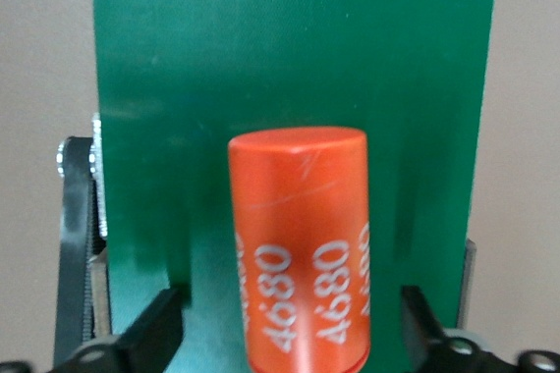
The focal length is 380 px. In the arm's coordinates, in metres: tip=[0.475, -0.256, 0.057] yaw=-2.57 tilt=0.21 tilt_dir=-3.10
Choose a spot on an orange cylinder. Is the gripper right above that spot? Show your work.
Orange cylinder: at (300, 192)
Spot straight below the gripper: (293, 297)
Error right in the picture ≈ -0.001 m
Error up in the picture ≈ 0.060 m
Picture right, in the arm's axes = (cos(yaw), sin(yaw)) = (cos(-2.57), sin(-2.57)) = (-0.841, -0.541)
Picture up, in the arm's axes = (-sin(yaw), cos(yaw)) = (0.541, -0.841)
Move = error right × picture right + error up × picture up = -0.001 × (-0.841, -0.541) + 0.060 × (0.541, -0.841) = (0.033, -0.050) m
New position = tip + move = (0.475, -0.256) + (0.033, -0.050) = (0.508, -0.306) m
Distance to move = √(0.033² + (-0.050)²) = 0.060 m
Lined up (within 0.02 m)? 0.060 ≥ 0.02, so no
